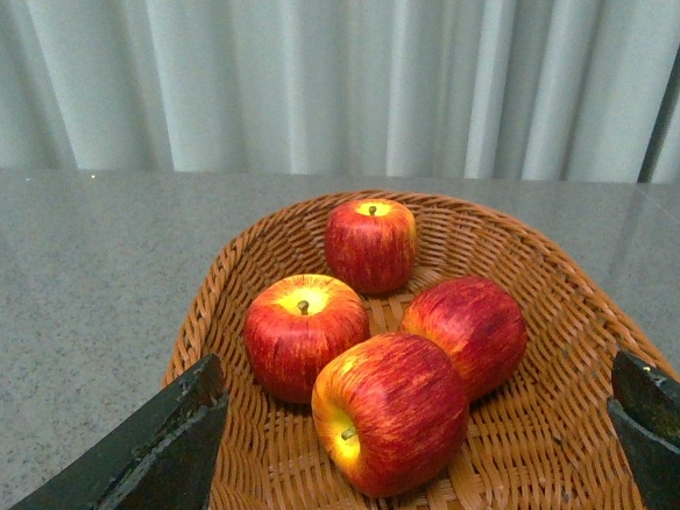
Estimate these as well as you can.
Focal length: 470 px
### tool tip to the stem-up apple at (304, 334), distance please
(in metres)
0.141 m

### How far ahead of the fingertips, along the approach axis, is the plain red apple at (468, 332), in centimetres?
11.2 cm

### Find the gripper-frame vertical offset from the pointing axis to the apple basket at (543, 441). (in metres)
Down by 0.140 m

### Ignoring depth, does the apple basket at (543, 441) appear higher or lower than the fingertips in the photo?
Lower

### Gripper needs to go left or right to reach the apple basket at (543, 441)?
Right

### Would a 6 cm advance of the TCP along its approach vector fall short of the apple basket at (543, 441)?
Yep

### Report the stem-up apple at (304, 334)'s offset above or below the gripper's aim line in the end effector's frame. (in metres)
Down by 0.080 m

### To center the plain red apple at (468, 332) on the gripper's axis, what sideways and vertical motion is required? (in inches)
Right by 1.7 in; down by 3.2 in

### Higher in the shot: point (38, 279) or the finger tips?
Point (38, 279)

